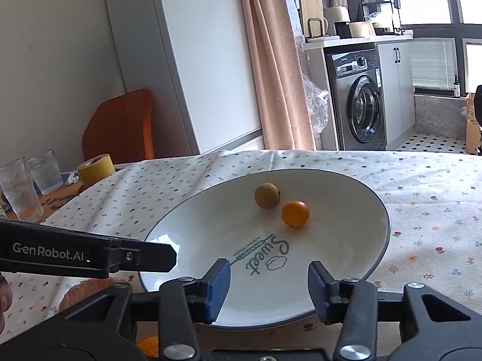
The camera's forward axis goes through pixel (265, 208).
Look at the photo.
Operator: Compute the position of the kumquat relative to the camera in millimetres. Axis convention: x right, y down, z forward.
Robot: 25, 18, 275
